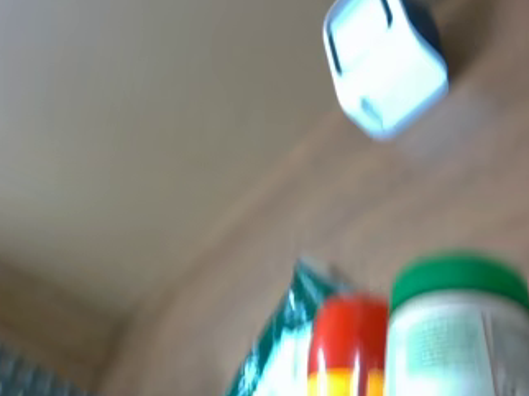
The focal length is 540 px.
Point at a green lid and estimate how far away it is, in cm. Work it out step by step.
Pixel: (459, 270)
Edges: (395, 281), (524, 282)
Size in the image = √((524 - 395)² + (282 - 281)²) = 129 px
Physical size ≈ 5.7 cm
Distance = focal length · physical size / size in the image = 540 · 5.7 / 129 = 23.9 cm
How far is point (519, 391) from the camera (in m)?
0.201
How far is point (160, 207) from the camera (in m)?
0.854
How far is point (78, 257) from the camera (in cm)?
99.1
